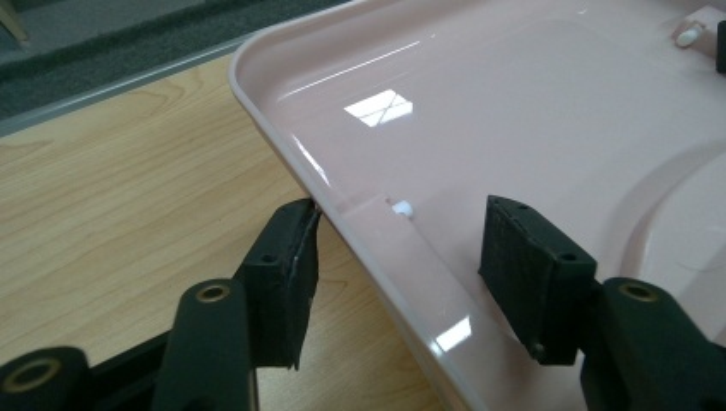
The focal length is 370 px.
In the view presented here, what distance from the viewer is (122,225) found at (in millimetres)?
198

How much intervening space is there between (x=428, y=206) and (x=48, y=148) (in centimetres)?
22.8

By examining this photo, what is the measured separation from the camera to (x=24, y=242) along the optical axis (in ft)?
0.624

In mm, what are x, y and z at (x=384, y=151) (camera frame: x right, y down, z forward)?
(8, -22, 150)

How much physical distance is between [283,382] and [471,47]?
18.6cm

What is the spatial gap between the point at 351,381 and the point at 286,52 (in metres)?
0.147

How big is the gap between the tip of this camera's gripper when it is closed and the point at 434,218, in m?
0.021

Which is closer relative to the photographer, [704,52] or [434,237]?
[434,237]

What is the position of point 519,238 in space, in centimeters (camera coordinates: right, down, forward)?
(3.5, 0.7, 8.3)

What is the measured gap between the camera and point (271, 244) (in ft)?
0.257

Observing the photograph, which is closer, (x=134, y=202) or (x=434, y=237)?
(x=434, y=237)

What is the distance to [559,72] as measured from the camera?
17.8cm

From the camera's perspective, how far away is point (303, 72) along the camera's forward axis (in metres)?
0.165

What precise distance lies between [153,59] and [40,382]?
3.915 feet

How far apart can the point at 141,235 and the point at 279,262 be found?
162 mm

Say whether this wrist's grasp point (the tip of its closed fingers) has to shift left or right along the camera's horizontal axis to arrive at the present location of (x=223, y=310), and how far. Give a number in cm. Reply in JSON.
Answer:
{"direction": "left", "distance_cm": 3.3}

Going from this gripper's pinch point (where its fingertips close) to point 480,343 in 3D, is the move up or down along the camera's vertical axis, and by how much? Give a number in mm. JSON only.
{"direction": "down", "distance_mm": 22}

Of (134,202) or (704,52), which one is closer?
(704,52)

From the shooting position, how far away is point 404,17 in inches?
6.92

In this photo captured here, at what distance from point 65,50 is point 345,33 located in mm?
1219

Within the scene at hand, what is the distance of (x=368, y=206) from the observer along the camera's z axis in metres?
0.093

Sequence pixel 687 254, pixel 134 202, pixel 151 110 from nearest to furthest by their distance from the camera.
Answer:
1. pixel 687 254
2. pixel 134 202
3. pixel 151 110

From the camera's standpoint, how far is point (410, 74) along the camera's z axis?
0.572ft

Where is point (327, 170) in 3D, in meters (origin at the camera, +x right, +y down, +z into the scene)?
(-0.013, -0.013, 0.140)

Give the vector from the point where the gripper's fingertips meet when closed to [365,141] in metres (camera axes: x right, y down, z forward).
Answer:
(-0.009, -0.034, 0.040)

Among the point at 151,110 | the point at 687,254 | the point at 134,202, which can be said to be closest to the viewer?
the point at 687,254

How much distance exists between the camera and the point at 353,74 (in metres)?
0.172
